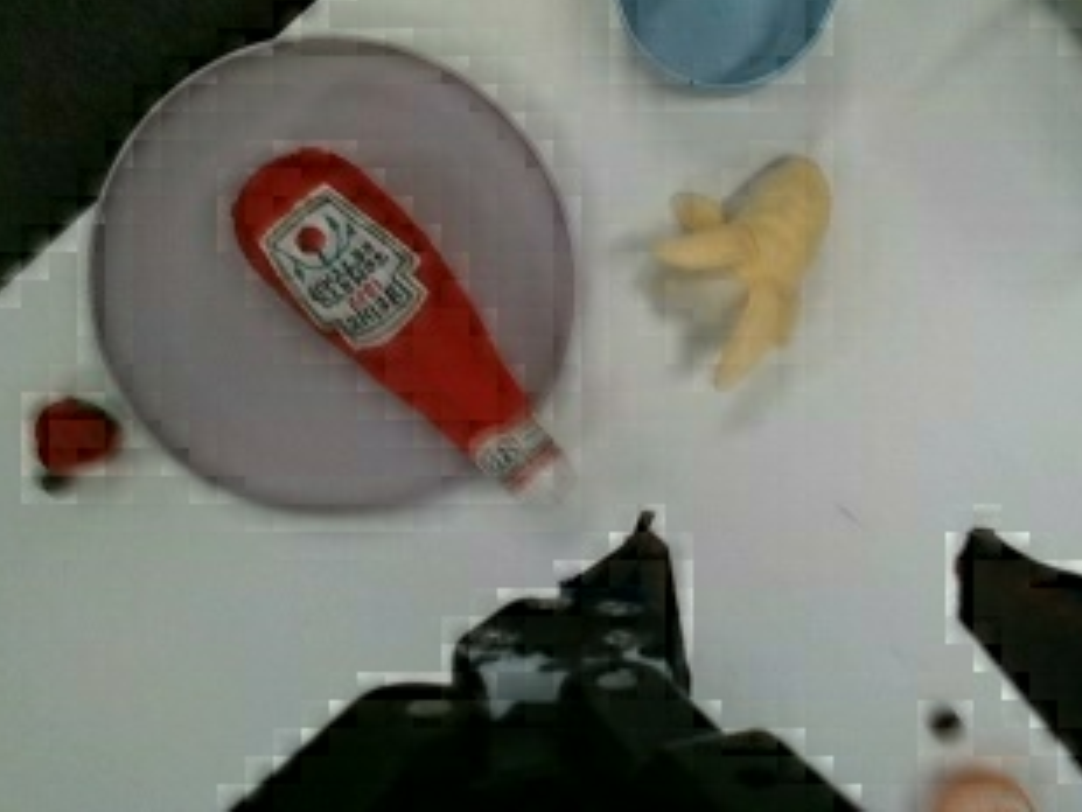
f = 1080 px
(1) For the round lilac-pink plate near (x=183, y=393) to come late in a sideways sweep across the picture, which side should the sweep start on, left or right?
Solution: right
(2) To back away from the round lilac-pink plate near (x=183, y=393), should the gripper move toward the right or left side of the image?
Solution: right
